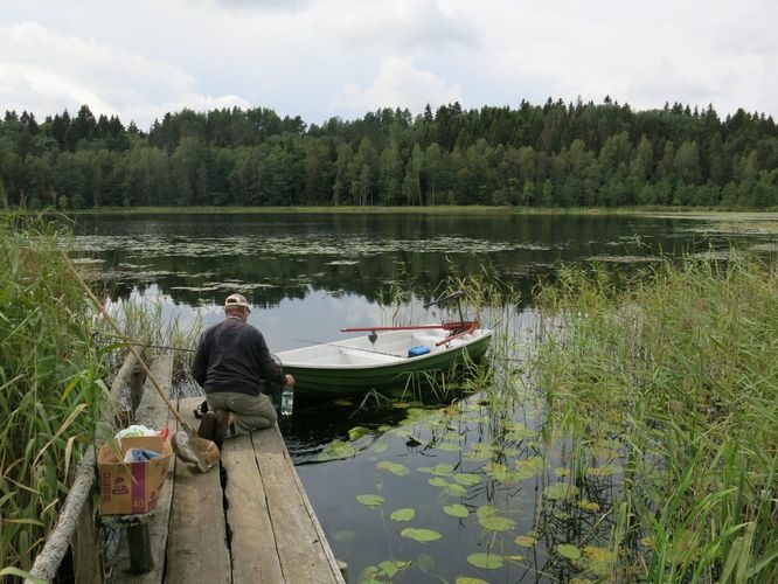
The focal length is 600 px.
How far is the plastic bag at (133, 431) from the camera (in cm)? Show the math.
Edges: (114, 436), (157, 432)
Actual size ≈ 26.0 cm
Apparent size = √((157 − 114)² + (436 − 432)²) = 43 px
Distance from the camera = focal length × actual size ÷ apparent size = 600 × 26.0 ÷ 43 = 362.8 cm
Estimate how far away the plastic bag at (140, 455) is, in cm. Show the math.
Edges: (124, 457), (161, 454)
Actual size ≈ 21.3 cm
Apparent size = √((161 − 124)² + (457 − 454)²) = 37 px
Distance from the camera = focal length × actual size ÷ apparent size = 600 × 21.3 ÷ 37 = 345.4 cm
